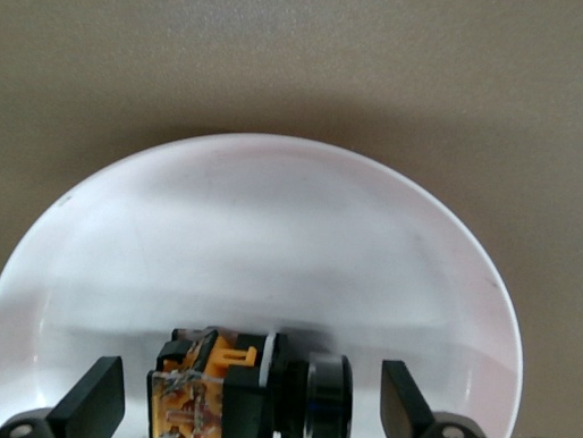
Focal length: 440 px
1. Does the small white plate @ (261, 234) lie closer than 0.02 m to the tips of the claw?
No.
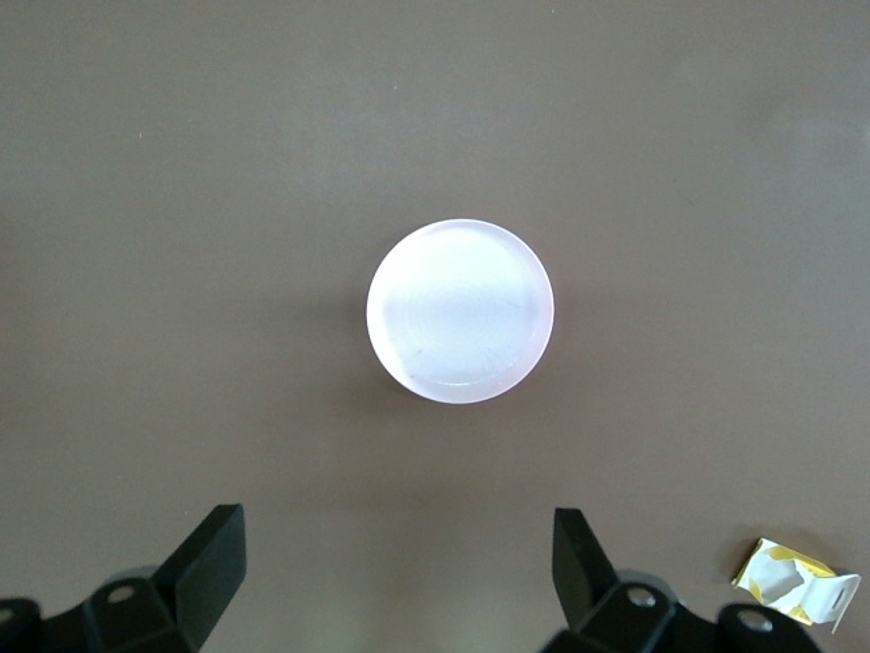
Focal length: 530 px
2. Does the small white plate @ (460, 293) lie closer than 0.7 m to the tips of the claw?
Yes.
